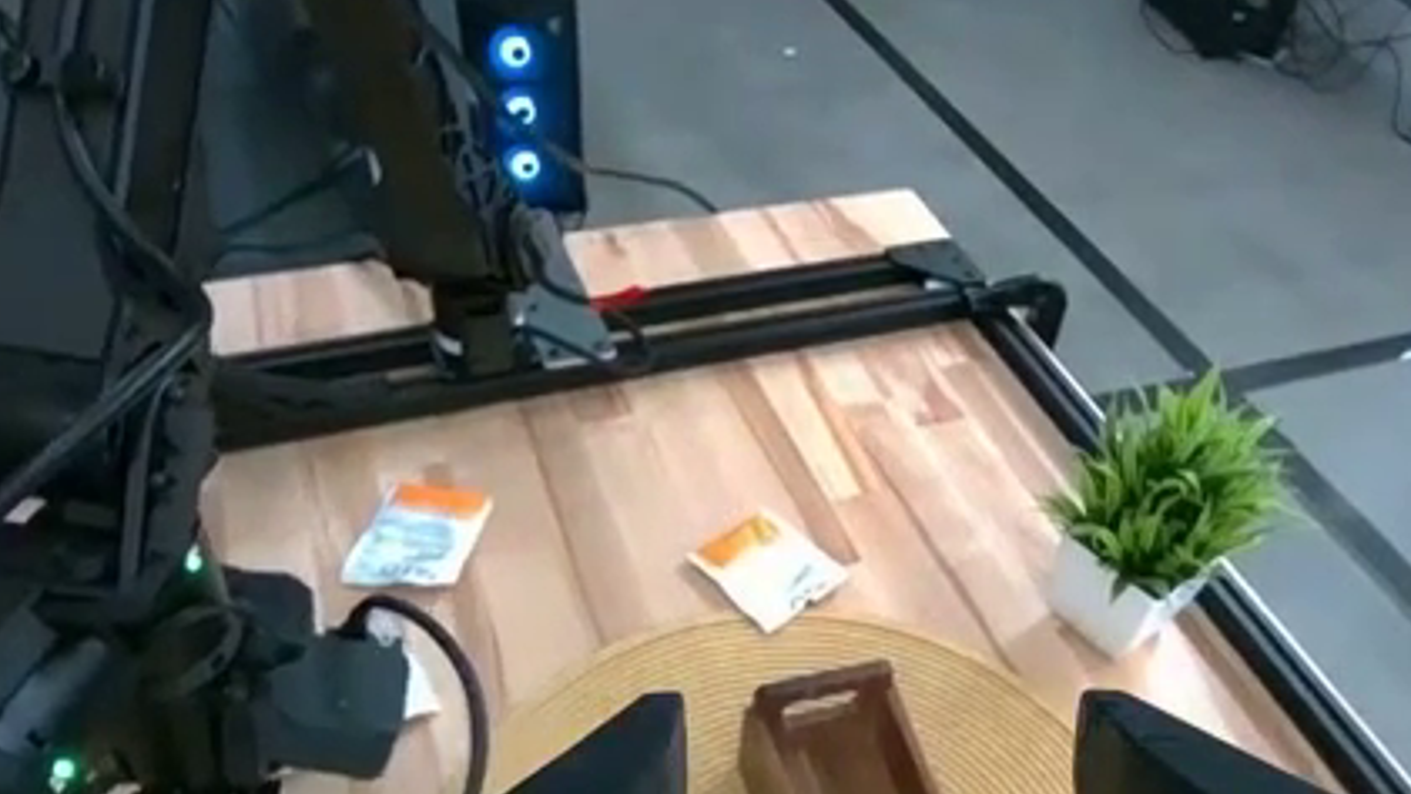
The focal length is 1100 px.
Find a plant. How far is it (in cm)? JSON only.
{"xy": [1174, 504], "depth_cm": 54.5}
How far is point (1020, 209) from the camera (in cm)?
261.3
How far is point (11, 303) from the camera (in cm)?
31.2
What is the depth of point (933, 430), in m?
0.754
